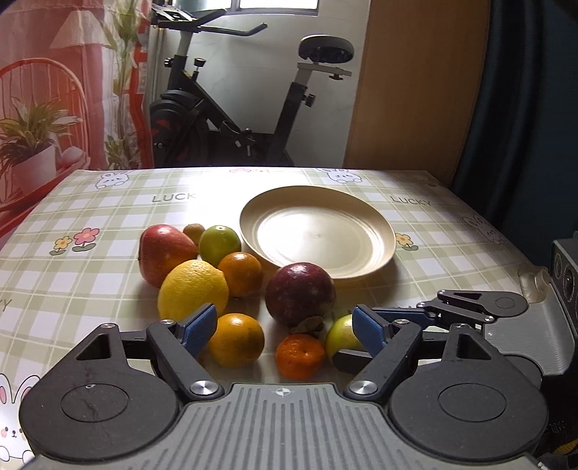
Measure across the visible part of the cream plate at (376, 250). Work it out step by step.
Actual size ≈ 19.3 cm
Edges: (240, 212), (395, 248)
Size in pixels = √((395 − 240)² + (248 − 212)²) = 159 px
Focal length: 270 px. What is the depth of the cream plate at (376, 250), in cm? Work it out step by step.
Distance = focal length × actual size / size in pixels = 270 × 19.3 / 159 = 32.8 cm
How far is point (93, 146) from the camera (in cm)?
63.6
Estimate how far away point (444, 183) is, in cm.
64.9
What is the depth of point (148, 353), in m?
0.09
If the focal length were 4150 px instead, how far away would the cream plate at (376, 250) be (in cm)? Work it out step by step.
Distance = focal length × actual size / size in pixels = 4150 × 19.3 / 159 = 503.7 cm
